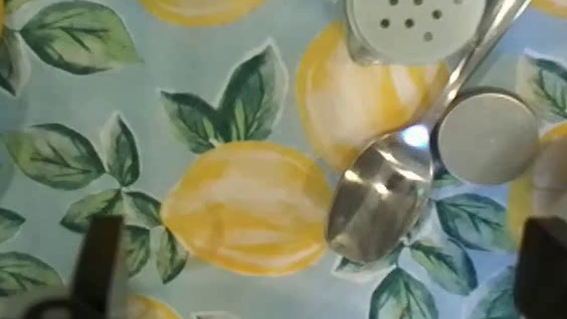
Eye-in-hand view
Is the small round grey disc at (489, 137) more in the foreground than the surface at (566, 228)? no
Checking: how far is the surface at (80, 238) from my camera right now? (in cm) The distance between the lens and the surface at (80, 238) is 36.5 cm.
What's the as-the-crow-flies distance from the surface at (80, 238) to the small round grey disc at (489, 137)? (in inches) In the real scene, the surface at (80, 238) and the small round grey disc at (489, 137) are separated by 7.9 in, point to point.
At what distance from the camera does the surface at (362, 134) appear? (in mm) The surface at (362, 134) has a depth from the camera of 347 mm.
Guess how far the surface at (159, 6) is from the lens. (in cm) The surface at (159, 6) is at a depth of 33.4 cm.
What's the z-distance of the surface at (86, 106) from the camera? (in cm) Measured from the camera, the surface at (86, 106) is 34.8 cm away.
